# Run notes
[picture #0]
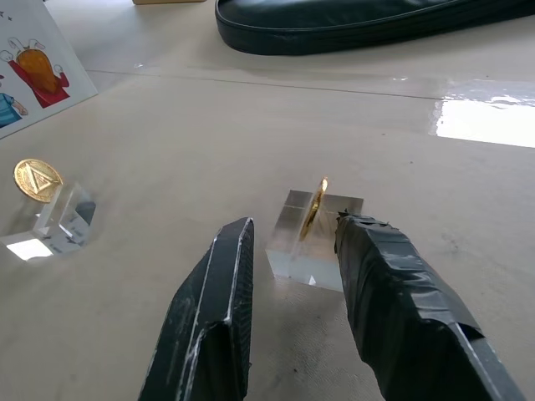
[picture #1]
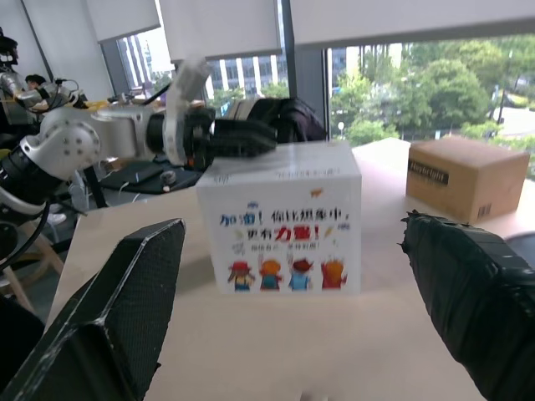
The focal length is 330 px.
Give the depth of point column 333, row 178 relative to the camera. 31.1 cm
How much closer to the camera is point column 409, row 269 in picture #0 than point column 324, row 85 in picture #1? 105.3 cm
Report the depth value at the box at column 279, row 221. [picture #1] 33.3 cm
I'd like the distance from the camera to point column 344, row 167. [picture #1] 32.1 cm
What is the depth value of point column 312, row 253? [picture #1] 34.1 cm
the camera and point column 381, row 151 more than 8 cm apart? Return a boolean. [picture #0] true
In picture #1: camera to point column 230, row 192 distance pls 32.9 cm
